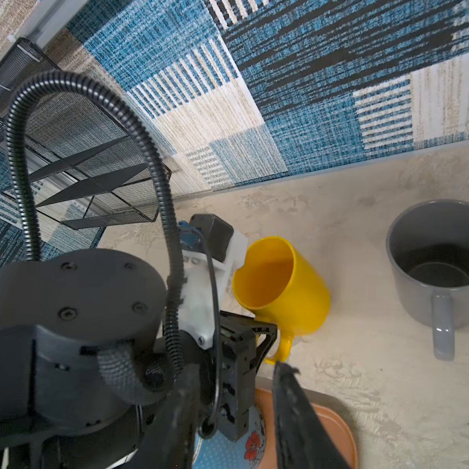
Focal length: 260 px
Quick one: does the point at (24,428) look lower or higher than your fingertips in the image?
Lower.
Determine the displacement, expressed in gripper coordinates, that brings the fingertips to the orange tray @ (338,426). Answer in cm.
11.2 to the right, 21.3 down and 10.1 forward
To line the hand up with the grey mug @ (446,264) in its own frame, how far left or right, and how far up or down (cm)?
23.7 to the right and 7.5 down
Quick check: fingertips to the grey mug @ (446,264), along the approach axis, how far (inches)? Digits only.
7.2
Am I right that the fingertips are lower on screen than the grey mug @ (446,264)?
Yes.
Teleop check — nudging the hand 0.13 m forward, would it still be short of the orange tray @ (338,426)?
No.
